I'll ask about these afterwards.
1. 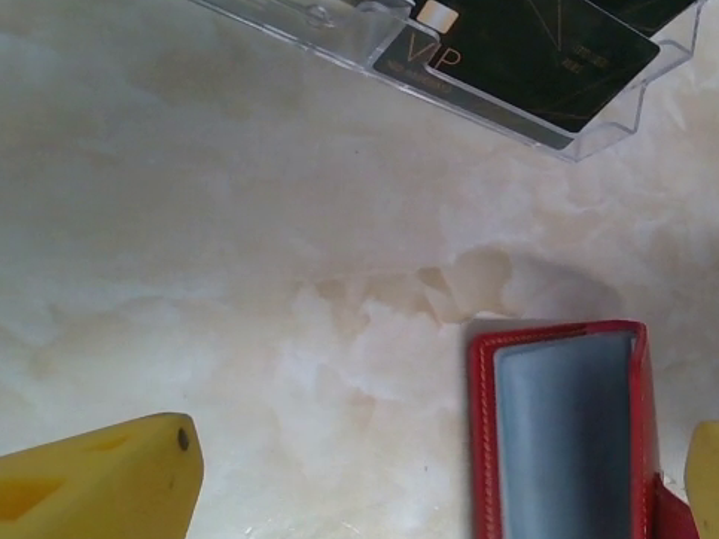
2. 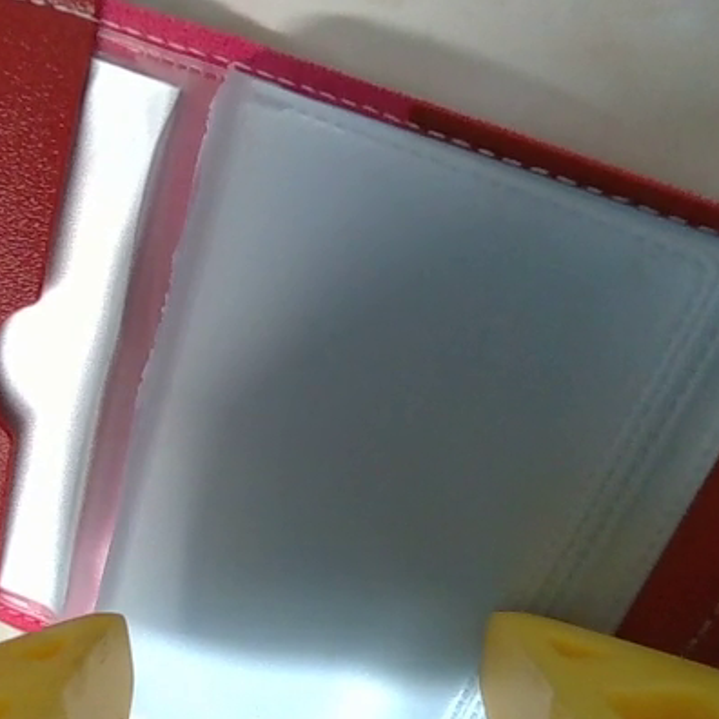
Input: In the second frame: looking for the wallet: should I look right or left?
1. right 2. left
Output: 2
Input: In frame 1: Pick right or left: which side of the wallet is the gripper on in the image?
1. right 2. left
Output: 2
